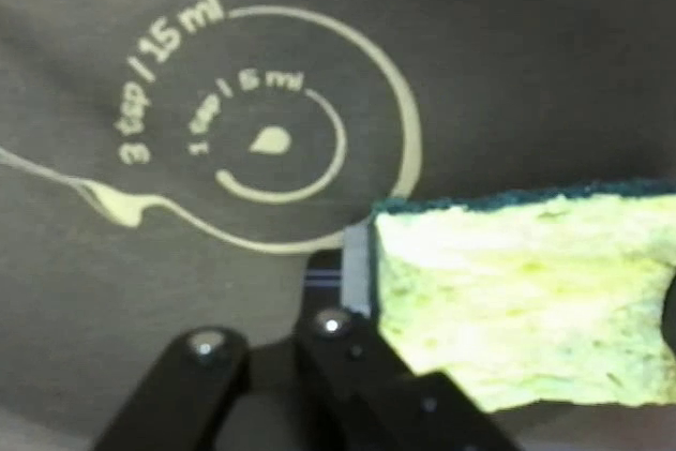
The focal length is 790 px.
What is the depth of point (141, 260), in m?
0.176
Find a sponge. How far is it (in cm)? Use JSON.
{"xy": [535, 291], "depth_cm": 15.4}
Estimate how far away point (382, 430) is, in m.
0.094
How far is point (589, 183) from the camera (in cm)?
16.0
